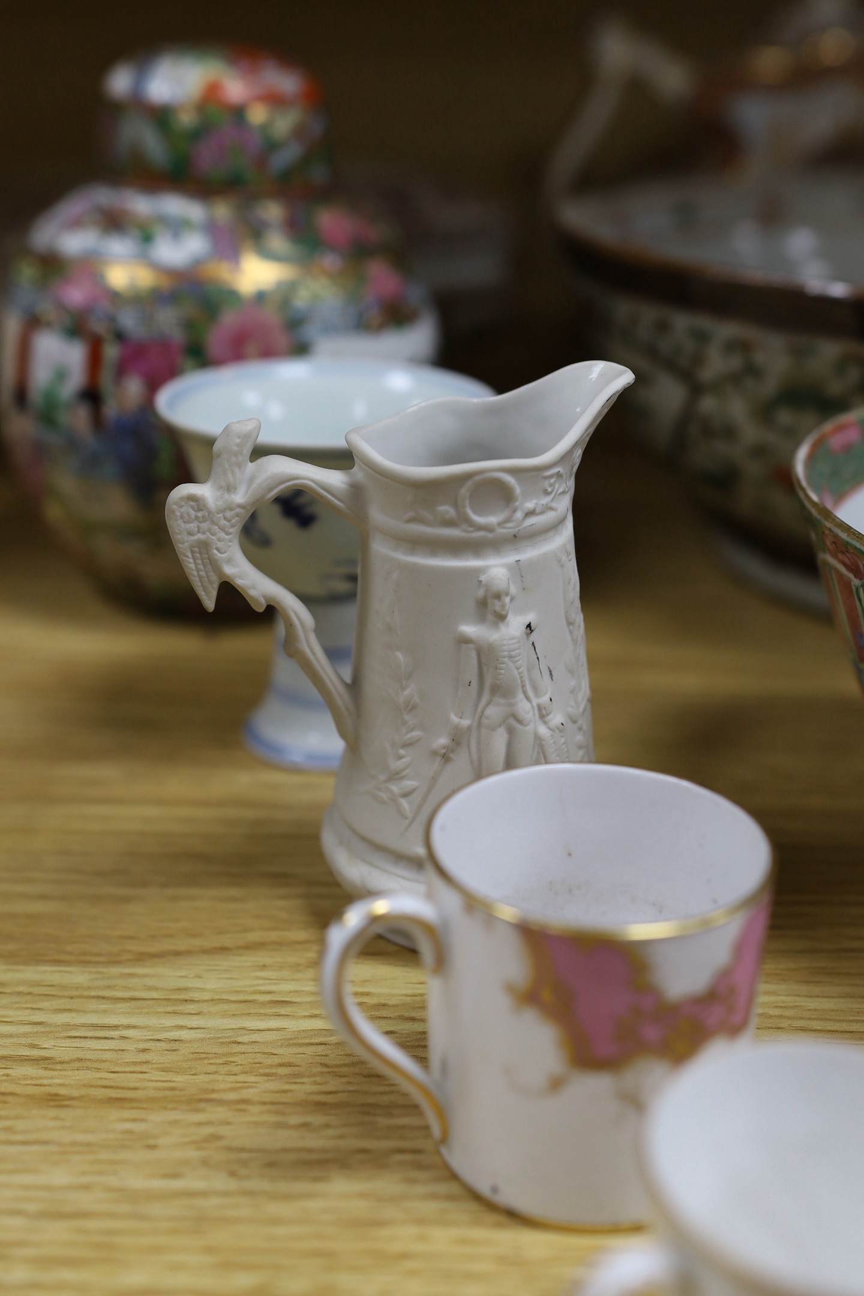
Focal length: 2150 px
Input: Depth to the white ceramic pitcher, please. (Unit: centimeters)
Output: 43.6 cm.
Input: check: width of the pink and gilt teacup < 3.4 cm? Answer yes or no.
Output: No.
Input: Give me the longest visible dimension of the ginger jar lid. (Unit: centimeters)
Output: 5.9 cm.
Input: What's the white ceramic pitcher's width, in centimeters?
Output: 10.1 cm.
